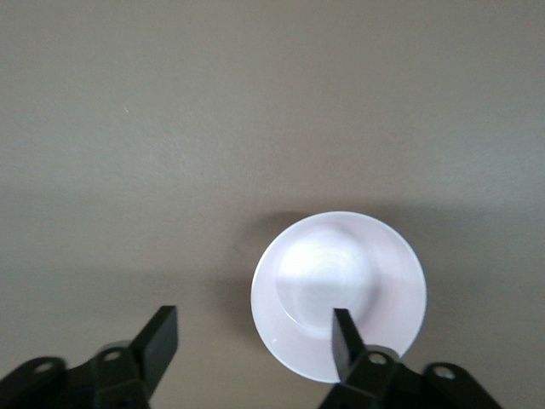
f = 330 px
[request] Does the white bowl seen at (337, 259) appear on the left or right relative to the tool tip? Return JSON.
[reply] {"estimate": "right"}
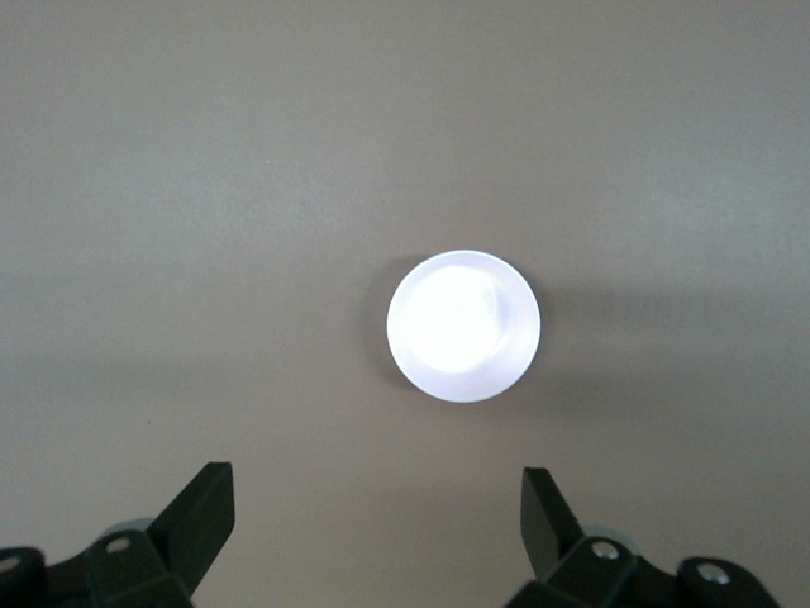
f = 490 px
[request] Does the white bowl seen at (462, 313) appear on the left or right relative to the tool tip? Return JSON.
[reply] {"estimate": "right"}
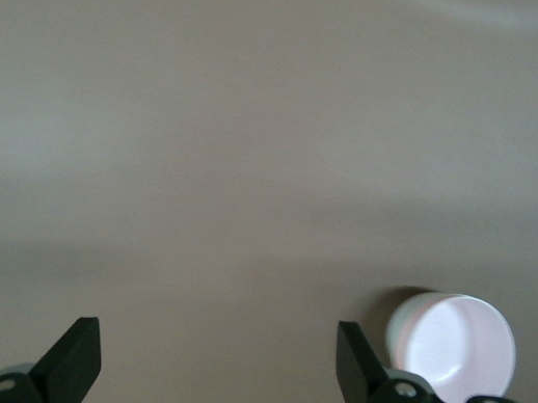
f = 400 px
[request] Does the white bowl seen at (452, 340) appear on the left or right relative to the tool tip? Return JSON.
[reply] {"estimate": "right"}
